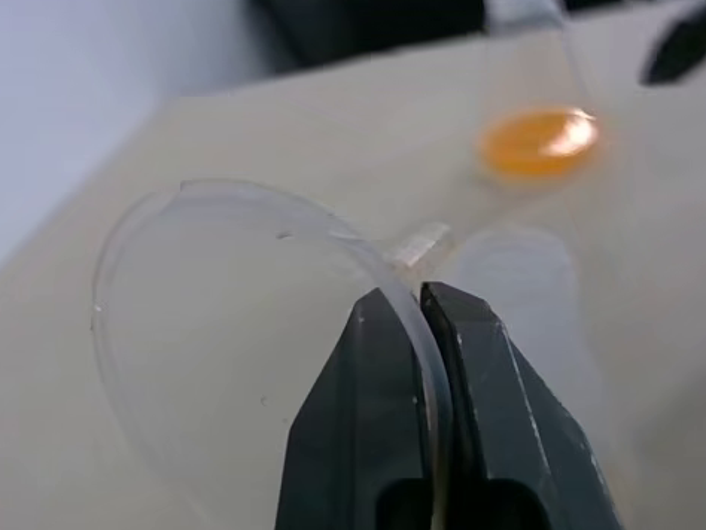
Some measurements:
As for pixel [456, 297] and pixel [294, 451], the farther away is pixel [456, 297].
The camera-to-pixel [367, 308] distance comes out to 77 mm.
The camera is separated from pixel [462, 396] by 66 mm.
